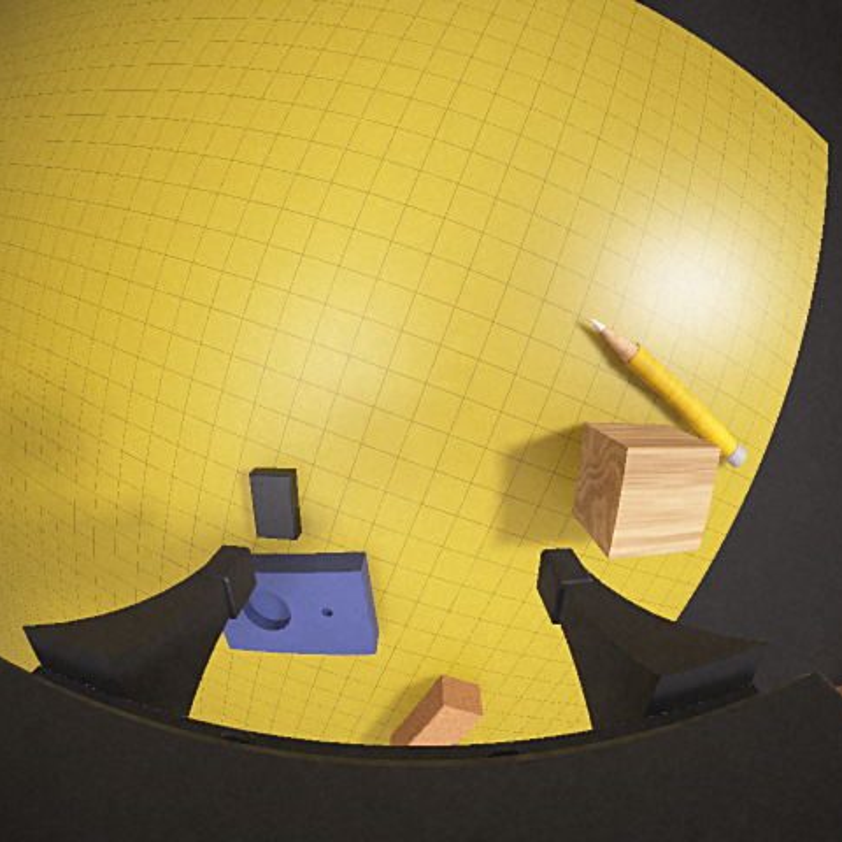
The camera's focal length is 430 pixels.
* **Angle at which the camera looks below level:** 78°
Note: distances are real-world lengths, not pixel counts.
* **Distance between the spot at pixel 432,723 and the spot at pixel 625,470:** 6.9 inches
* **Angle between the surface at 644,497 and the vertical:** 90°
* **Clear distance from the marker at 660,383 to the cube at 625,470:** 0.3 inches
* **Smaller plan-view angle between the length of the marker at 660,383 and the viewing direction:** 57°
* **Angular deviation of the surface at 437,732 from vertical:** 89°
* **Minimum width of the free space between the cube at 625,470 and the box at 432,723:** 4.8 inches
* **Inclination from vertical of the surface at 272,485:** 88°
